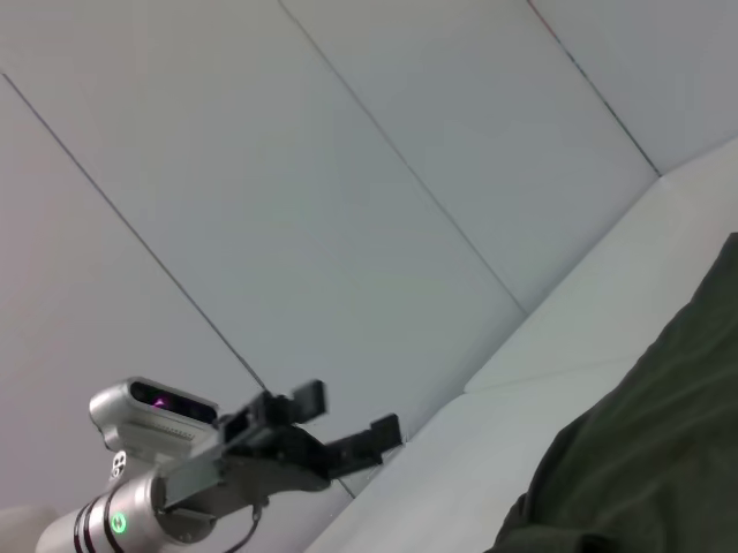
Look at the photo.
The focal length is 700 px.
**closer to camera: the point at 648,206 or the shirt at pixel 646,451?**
The shirt at pixel 646,451.

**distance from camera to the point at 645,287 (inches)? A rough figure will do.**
Roughly 32 inches.

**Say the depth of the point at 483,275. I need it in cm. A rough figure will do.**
Roughly 109 centimeters.

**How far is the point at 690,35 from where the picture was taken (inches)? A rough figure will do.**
Roughly 42 inches.

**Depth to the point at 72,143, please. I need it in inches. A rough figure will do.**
Roughly 36 inches.

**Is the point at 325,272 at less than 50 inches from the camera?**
Yes.

